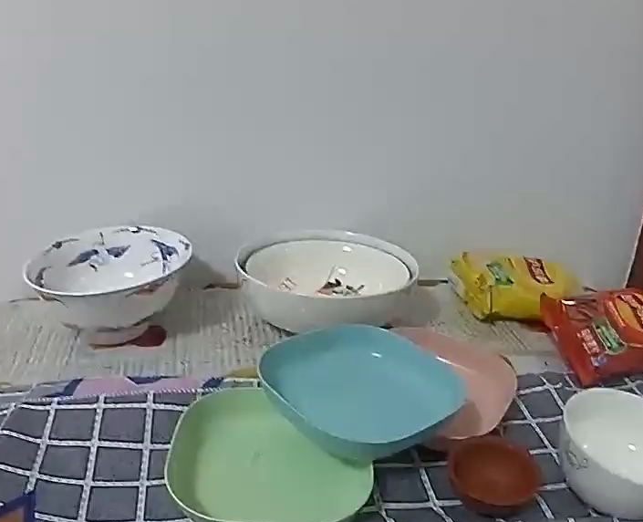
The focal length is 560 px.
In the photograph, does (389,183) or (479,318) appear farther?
(389,183)

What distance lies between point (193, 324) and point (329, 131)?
27.7cm

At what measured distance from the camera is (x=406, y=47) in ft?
2.123

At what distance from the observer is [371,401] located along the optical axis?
1.404ft

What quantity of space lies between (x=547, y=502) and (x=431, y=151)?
45.9cm

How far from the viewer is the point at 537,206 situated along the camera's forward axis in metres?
0.754

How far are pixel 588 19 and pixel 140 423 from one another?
0.736 meters

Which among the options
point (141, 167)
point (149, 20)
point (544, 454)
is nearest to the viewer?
point (544, 454)

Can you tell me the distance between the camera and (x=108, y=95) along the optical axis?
59.9 centimetres

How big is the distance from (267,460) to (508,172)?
51.9 cm

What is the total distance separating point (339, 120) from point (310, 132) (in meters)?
0.038

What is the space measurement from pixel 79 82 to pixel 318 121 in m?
0.282

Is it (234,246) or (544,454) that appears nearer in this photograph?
(544,454)

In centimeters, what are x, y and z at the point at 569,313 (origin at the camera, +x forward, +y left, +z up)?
(56.2, -26.6, -4.5)

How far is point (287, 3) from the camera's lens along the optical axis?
0.605 metres

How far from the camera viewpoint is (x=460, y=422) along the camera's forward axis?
1.463ft

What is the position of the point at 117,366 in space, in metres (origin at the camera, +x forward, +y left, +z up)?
(0.509, 0.197, -0.094)

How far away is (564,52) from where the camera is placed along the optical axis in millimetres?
680

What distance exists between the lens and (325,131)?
2.186 ft

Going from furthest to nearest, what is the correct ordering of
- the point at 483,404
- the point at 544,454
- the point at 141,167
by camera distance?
the point at 141,167, the point at 483,404, the point at 544,454

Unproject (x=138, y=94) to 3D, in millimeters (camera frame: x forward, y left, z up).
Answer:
(606, 205, 201)

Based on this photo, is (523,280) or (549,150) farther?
(549,150)

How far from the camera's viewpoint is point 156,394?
1.474ft
